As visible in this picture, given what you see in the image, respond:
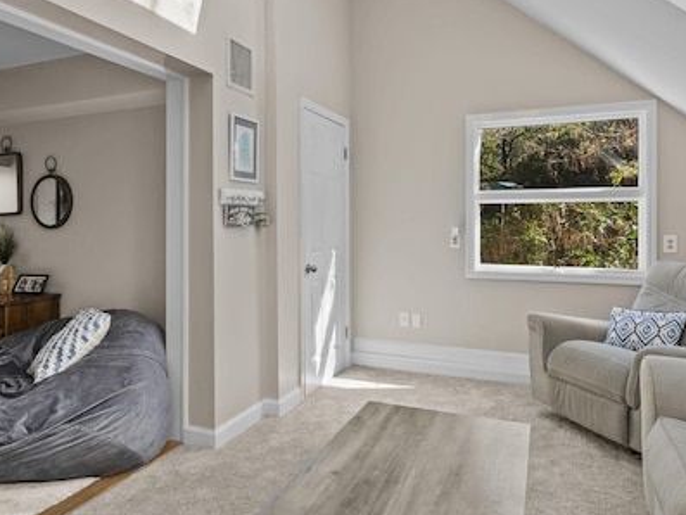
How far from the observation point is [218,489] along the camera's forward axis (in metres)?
2.56

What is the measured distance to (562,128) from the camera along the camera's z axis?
4.31 m

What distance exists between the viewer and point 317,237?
407 cm

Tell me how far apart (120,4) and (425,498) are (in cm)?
222

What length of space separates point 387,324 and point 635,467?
219cm

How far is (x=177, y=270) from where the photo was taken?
3.04 m

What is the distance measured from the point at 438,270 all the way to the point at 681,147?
75.6 inches

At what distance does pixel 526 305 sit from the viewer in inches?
172

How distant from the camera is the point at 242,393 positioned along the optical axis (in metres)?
3.31

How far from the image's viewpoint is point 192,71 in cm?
284

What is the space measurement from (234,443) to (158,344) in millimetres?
722

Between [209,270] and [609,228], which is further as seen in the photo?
[609,228]

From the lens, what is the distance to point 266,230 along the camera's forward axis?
11.3 feet

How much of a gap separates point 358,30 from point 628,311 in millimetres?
3050

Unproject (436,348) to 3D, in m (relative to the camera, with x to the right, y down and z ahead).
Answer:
(0.75, 0.73, 4.61)

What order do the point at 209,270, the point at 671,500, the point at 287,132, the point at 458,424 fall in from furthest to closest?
the point at 287,132 → the point at 209,270 → the point at 458,424 → the point at 671,500

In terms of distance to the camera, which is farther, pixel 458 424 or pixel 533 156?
pixel 533 156

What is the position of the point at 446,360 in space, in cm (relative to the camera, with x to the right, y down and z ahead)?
(83, 83, 458)

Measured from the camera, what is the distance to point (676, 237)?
4.02 metres

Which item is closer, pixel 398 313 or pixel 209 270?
pixel 209 270

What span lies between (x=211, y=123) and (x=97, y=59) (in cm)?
121

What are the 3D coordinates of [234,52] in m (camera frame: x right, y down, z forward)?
(-0.64, -1.20, 3.08)

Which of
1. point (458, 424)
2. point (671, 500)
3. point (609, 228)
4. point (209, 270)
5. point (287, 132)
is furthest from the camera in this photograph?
point (609, 228)
